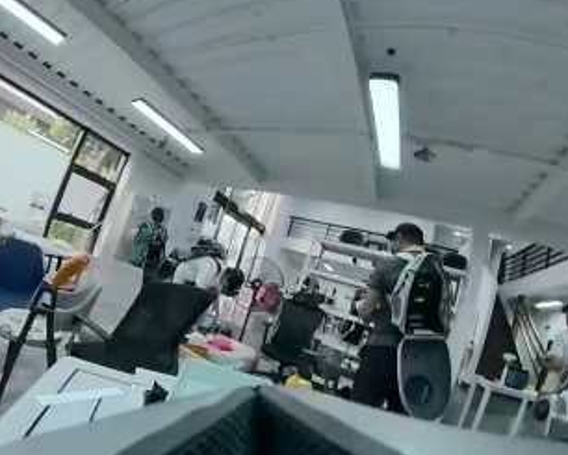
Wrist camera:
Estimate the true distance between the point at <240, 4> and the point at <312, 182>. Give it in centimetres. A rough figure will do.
It comes to 289 cm.

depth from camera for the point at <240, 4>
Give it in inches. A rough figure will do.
That's 69 in.

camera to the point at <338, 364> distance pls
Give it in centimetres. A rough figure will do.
The point at <338, 364> sits about 220 cm away.

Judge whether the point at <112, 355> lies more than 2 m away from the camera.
No

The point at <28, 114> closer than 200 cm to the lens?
No

